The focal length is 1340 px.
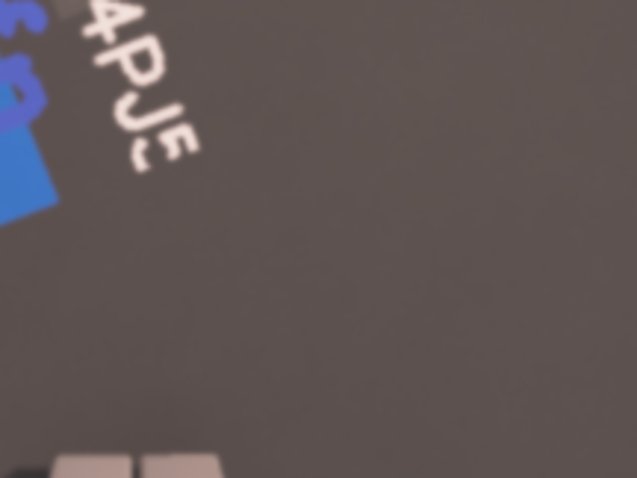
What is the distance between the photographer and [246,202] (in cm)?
16.5

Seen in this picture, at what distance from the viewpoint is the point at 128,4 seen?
0.157m

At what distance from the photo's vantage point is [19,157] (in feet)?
0.525

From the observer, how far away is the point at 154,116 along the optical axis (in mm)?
161

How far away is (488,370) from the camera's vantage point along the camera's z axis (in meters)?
0.174

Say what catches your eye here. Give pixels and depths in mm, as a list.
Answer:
- book (467,193): 168 mm

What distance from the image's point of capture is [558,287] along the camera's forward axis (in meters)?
0.173

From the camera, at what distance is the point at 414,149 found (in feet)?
0.544

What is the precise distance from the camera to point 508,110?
16.6 centimetres
